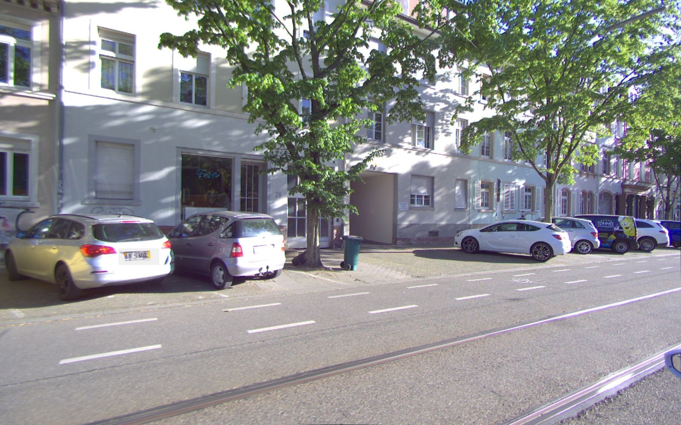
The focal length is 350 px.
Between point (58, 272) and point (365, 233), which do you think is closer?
point (58, 272)

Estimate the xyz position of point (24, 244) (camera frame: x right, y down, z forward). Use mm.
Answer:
(-6459, 574, 7086)

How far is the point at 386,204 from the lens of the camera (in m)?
17.9

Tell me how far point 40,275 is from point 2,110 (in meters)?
5.66

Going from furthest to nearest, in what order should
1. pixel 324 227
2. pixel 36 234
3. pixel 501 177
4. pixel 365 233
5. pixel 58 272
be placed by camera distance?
pixel 501 177, pixel 365 233, pixel 324 227, pixel 36 234, pixel 58 272

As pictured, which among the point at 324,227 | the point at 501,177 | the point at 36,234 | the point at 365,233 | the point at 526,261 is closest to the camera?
the point at 36,234

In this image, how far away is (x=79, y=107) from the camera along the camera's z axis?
35.4 ft

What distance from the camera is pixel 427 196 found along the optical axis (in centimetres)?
1864

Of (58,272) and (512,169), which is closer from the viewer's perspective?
(58,272)

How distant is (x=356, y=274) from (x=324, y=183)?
2718 millimetres

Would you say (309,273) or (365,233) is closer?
(309,273)

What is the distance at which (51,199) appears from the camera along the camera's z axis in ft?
34.4

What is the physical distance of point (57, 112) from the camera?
34.1 feet

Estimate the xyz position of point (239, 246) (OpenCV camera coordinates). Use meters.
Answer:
(-2.19, 0.64, 7.35)

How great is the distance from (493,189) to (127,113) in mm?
18897

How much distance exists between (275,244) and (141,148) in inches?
270

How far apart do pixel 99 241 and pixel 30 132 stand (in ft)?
22.8

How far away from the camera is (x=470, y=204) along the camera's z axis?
65.9 ft

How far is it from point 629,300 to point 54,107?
15.2 metres

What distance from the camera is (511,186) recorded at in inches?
867

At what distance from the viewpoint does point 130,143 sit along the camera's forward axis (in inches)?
458

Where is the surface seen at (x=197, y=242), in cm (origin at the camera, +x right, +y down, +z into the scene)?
(-324, 59, 778)

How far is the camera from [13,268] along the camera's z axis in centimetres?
756
